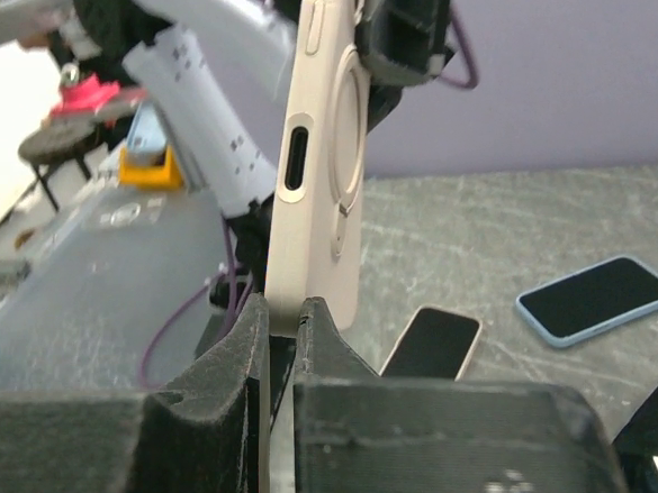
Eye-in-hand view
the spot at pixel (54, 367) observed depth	0.608 m
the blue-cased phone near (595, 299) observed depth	0.524 m
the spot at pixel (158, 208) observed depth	0.876 m
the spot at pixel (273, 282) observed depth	0.139 m
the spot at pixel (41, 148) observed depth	1.652 m
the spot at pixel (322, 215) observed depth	0.151 m
